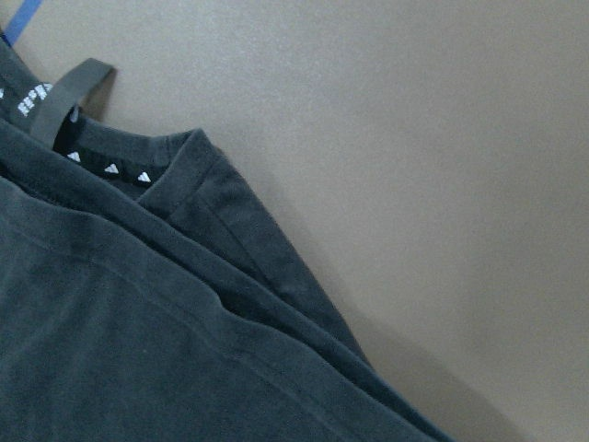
Q: Estimate depth: point 408,43.
A. 0.069 m
B. 0.290 m
C. 0.180 m
D. 0.112 m
A: C.
Q: How far does point 553,85 sit from point 318,178?
A. 0.100 m
B. 0.212 m
C. 0.047 m
A: A.
Q: Work out how far point 553,85 is from the camera's viewpoint.
A. 0.021 m
B. 0.083 m
C. 0.042 m
D. 0.167 m
A: D.
Q: More than 0.08 m between the camera and point 515,198?
A. No
B. Yes
A: B.
Q: I want to know how far point 303,268 is from the camera.
A. 1.178 m
B. 0.332 m
C. 0.176 m
D. 0.625 m
A: C.
Q: Can you estimate how far point 493,264 is from point 515,198?
A. 0.058 m
B. 0.123 m
C. 0.027 m
D. 0.261 m
A: C.
Q: What's the camera's distance to point 318,178?
A. 0.999 m
B. 0.324 m
C. 0.184 m
D. 0.569 m
A: C.
Q: Report the depth value at point 307,161.
A. 0.276 m
B. 0.186 m
A: B.
